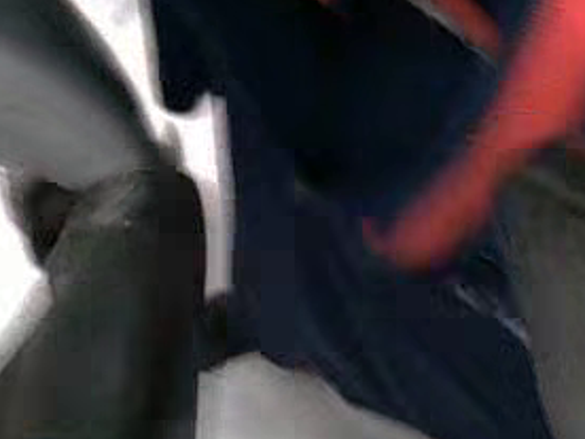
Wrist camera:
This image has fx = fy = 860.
Along the camera's viewing axis, the spot at x=151, y=389 is 6.4 cm out.
The spot at x=132, y=259 has a depth from the camera of 7.5 cm.
From the camera's viewpoint, the closer of the spot at x=140, y=323 and the spot at x=541, y=367 is the spot at x=140, y=323.
From the viewpoint of this photo, the spot at x=75, y=302 is 6.9 cm away.
Straight-line distance, the spot at x=577, y=232 to the spot at x=151, y=389: 4.1 cm.
The spot at x=577, y=232 is at a depth of 7.7 cm.
Seen from the camera, the spot at x=564, y=208 lies at a depth of 8.0 cm.
